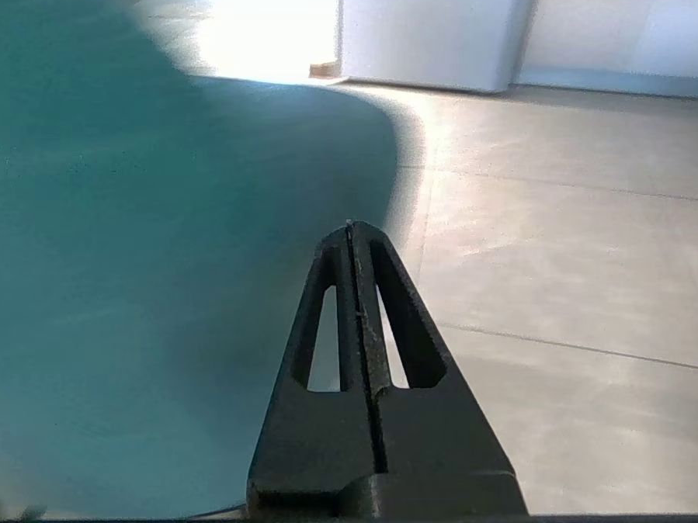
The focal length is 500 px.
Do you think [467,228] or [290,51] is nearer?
[467,228]

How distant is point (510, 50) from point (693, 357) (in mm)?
1147

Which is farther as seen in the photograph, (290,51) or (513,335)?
(290,51)

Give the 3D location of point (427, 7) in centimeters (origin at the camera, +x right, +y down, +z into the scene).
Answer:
(25.8, -84.4, 167.2)

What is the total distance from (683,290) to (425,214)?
590mm

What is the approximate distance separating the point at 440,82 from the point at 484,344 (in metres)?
1.15

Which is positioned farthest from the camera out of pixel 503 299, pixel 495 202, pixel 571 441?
pixel 495 202

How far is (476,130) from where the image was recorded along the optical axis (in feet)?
5.40

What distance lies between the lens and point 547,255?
1.22m

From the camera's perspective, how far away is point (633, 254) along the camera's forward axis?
123.0 cm

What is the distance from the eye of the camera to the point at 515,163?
1.51m

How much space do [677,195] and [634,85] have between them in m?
0.61

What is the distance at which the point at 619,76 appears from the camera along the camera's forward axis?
1803 millimetres

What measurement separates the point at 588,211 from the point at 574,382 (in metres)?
0.57

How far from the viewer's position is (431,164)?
149.1cm

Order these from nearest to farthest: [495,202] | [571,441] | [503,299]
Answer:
[571,441]
[503,299]
[495,202]

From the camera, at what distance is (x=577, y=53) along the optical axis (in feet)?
5.83

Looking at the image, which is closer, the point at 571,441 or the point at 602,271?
the point at 571,441

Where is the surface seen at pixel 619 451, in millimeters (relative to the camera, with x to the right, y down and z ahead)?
(445, 315, 859)

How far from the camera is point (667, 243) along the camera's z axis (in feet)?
4.14

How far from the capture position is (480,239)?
125.1 centimetres

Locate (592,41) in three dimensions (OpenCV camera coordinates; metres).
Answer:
(0.822, -0.746, 1.743)

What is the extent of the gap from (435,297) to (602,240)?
1.566ft
